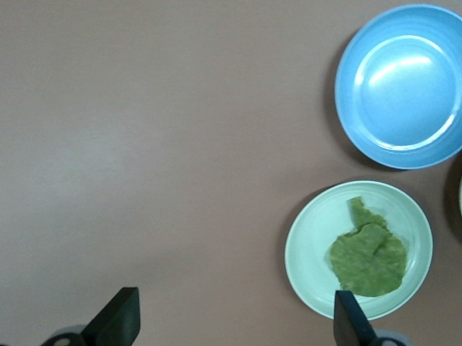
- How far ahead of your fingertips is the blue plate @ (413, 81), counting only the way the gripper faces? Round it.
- 0.28 meters
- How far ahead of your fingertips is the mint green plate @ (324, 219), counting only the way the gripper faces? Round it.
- 0.29 meters
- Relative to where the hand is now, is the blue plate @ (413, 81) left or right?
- Right
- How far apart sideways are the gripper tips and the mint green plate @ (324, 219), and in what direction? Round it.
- Right: 0.10 meters
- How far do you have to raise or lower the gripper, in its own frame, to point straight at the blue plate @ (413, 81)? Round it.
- Up: 0.17 meters
